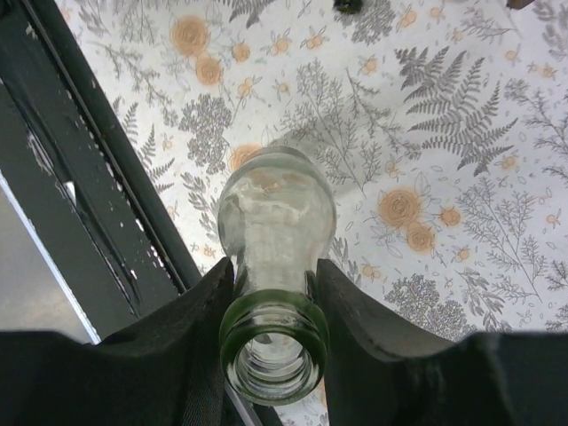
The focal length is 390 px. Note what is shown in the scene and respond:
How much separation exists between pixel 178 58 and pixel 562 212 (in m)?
0.444

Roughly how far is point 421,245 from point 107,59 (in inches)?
15.74

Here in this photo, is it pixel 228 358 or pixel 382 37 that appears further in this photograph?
pixel 382 37

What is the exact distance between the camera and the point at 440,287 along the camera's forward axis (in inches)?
17.04

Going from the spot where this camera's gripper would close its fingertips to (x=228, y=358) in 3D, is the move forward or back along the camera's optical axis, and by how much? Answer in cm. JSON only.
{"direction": "back", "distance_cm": 4.3}

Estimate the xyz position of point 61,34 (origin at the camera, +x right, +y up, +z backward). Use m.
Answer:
(-0.243, 0.195, -0.413)

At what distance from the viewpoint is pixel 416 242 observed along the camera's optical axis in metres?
0.427

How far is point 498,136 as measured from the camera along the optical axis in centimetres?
40.4

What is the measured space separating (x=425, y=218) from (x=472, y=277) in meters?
0.086

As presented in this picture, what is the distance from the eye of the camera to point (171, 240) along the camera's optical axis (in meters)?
0.443

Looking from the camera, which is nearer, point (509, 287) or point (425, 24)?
point (425, 24)

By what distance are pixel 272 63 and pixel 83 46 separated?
8.19 inches

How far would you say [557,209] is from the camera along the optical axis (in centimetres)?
41.2

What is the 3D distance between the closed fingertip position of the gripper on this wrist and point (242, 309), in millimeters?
42

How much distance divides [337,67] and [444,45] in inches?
4.32

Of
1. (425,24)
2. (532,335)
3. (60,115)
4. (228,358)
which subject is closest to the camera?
(532,335)

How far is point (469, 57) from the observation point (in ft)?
1.292

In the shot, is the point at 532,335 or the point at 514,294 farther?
the point at 514,294

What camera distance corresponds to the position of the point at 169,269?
0.450 m

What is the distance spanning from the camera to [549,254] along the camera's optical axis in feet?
1.379

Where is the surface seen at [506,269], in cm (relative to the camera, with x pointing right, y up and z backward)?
(24.6, -6.3, -42.5)

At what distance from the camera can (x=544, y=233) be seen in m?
0.417

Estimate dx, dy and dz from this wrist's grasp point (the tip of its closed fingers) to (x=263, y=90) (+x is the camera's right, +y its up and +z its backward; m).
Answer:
(-0.020, 0.150, -0.261)

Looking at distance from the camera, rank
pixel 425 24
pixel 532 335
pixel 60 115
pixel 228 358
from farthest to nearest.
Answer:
pixel 60 115, pixel 425 24, pixel 228 358, pixel 532 335

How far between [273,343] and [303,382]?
0.048 ft

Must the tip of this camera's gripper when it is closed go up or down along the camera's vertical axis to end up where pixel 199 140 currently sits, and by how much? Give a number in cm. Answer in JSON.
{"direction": "up", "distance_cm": 10.0}

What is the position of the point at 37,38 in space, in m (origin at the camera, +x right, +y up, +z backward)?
(-0.270, 0.191, -0.414)
